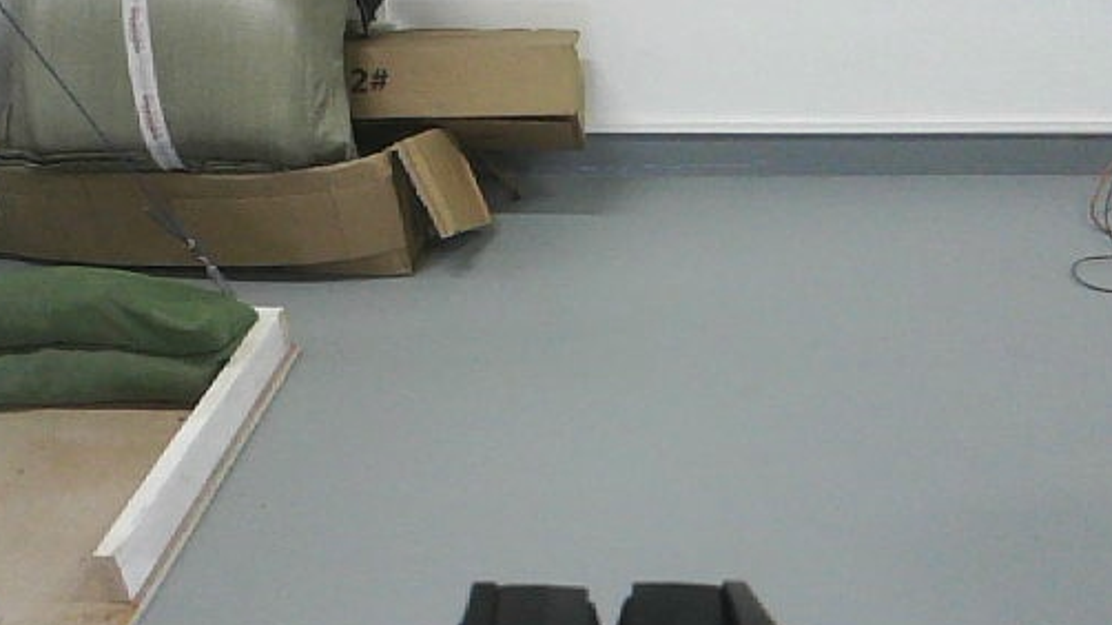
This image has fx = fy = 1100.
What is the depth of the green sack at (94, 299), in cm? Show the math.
Physical size ≈ 12.7 cm
Edges: (92, 347), (96, 270)
Size in pixels = √((96 - 92)² + (347 - 270)²) = 77 px
Distance from the camera = focal length × physical size / size in pixels = 1100 × 12.7 / 77 = 181.4 cm
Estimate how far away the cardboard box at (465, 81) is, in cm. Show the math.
Physical size ≈ 24.8 cm
Edges: (465, 29), (465, 145)
Size in pixels = 145 - 29 = 116 px
Distance from the camera = focal length × physical size / size in pixels = 1100 × 24.8 / 116 = 235.2 cm
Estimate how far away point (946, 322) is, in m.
2.023
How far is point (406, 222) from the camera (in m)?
2.216
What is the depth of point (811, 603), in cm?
141.0
